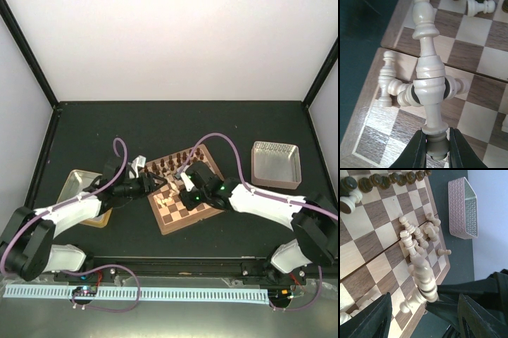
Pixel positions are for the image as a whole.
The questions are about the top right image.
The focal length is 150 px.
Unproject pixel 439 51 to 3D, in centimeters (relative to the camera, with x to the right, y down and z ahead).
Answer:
(1.7, -3.4, 15.8)

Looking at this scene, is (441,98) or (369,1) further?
(369,1)

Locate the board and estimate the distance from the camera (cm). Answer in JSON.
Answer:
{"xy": [504, 34], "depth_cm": 14.5}

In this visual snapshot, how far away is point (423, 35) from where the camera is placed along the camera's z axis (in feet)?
0.25

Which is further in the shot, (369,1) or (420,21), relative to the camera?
(369,1)

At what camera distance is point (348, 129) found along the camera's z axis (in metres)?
0.17

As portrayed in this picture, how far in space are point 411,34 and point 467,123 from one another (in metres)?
0.11

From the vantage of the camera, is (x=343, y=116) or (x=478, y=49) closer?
(x=478, y=49)

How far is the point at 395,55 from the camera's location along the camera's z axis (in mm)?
162

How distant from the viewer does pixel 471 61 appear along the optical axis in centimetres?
14.8

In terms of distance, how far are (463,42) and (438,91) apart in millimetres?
96

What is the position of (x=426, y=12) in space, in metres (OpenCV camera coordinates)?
(0.001, -0.036, 0.076)

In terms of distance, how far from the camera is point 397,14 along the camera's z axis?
18.0 centimetres

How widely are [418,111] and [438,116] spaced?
0.239 feet

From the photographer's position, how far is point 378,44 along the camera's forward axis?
20.5 cm

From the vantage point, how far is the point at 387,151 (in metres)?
0.15

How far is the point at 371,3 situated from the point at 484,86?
191 mm

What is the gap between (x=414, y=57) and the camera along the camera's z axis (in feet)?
0.54
